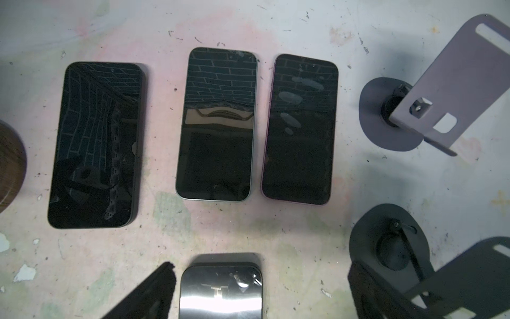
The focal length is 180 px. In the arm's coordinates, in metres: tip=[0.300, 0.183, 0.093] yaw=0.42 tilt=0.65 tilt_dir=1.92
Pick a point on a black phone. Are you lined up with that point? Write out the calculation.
Black phone: pixel (98, 152)
Spot straight below the gripper: (252, 237)
Error right in the image ≈ -0.145 m
Error up in the image ≈ 0.077 m
Image right, in the arm's axes = (cos(yaw), sin(yaw)) = (cos(0.42), sin(0.42)) = (0.913, 0.408)
Image up, in the arm's axes = (-sin(yaw), cos(yaw)) = (-0.408, 0.913)
Move = error right × image right + error up × image up = -0.145 × (0.913, 0.408) + 0.077 × (-0.408, 0.913) = (-0.164, 0.011) m
New position = tip + move = (0.300, 0.183) + (-0.164, 0.011) = (0.136, 0.194) m
Length of the move = √((-0.164)² + 0.011²) = 0.164 m
Lined up (within 0.02 m)? 0.164 ≥ 0.02, so no
